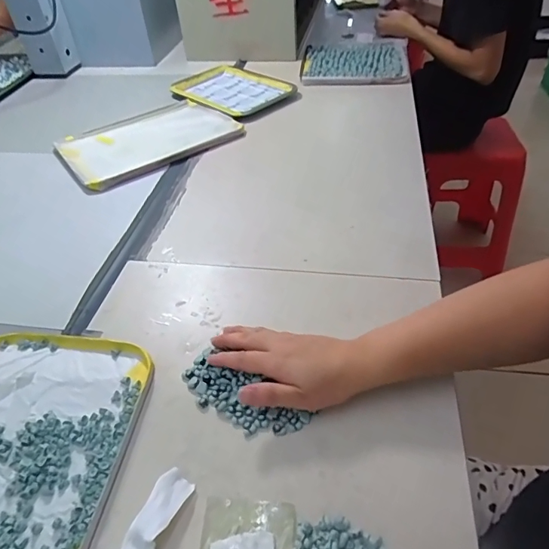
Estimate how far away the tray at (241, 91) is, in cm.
97.0
